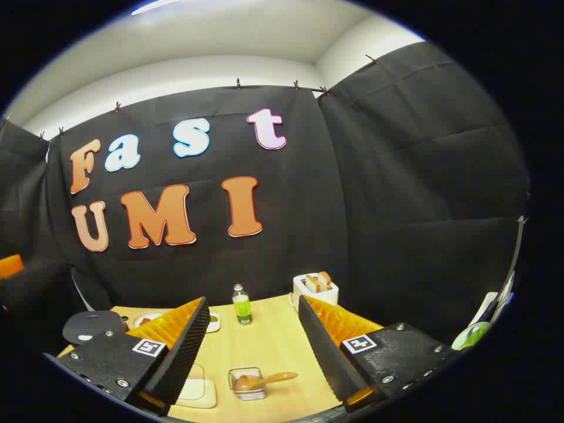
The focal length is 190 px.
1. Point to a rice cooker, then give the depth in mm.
Not in this picture.
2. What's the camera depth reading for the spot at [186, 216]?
794 mm.
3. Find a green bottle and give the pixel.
[242, 305]
